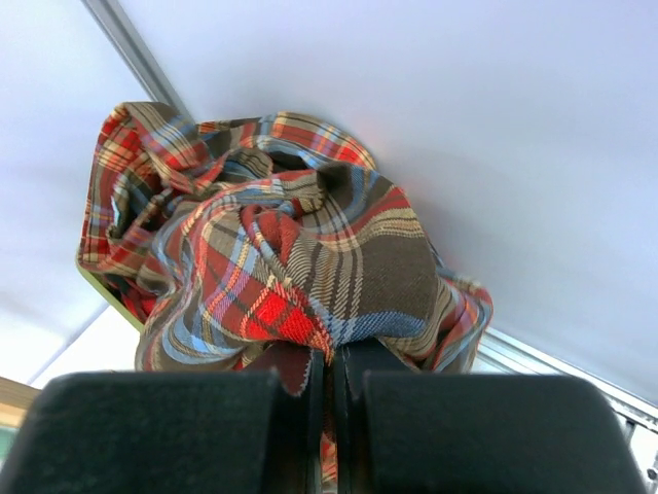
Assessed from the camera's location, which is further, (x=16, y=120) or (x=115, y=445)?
(x=16, y=120)

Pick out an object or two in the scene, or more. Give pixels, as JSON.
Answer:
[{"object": "olive-green rectangular plastic bin", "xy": [114, 298]}, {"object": "long-sleeved tartan flannel shirt", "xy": [299, 248]}]

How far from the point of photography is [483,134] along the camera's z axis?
30.7cm

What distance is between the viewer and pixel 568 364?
45.1 cm

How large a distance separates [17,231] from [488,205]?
581 millimetres

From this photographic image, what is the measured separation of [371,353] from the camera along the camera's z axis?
0.090 metres

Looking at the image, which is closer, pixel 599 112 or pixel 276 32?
pixel 599 112

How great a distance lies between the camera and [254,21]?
38.0 centimetres

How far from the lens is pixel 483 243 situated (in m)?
0.406

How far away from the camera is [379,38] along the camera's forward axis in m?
0.302

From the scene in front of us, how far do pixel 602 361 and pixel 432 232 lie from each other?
0.732 ft

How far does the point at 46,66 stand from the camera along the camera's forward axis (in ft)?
1.616

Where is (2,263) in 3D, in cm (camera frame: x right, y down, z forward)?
(-43.8, 1.7, 52.7)

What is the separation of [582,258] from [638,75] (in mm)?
165

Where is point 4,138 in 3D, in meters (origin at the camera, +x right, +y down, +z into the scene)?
(-0.401, -0.138, 0.486)

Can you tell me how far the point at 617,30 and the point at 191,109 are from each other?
554 mm

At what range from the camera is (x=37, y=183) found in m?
0.526

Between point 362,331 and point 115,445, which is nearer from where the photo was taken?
point 115,445
